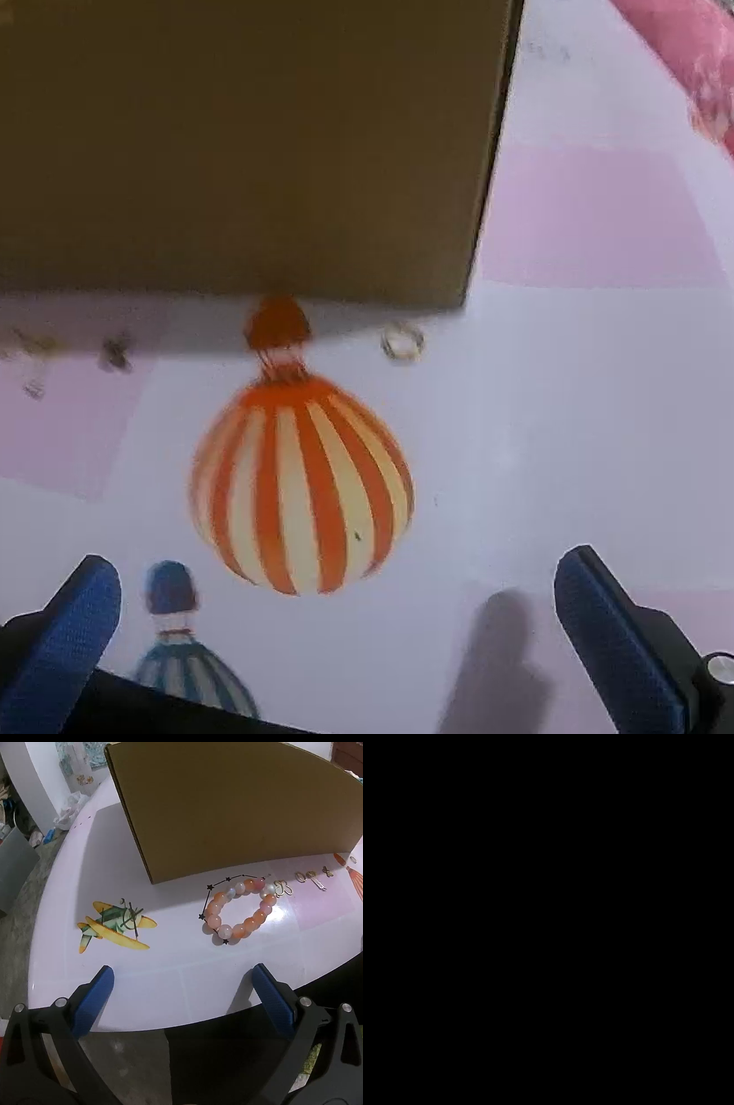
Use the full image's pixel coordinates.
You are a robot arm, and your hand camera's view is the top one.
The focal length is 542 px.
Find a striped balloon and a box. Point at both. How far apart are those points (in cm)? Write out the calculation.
Striped balloon: at (302, 497), depth ≈ 14.1 cm
Box: at (182, 119), depth ≈ 11.6 cm
Offset across the image ≈ 9.9 cm
Depth offset = 14.1 − 11.6 = 2.5 cm
Total distance = √(offset across the image² + depth offset²) = √(9.9² + 2.5²) = 10.2 cm
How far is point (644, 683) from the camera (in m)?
0.067
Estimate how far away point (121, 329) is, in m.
0.175
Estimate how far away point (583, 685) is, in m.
0.109
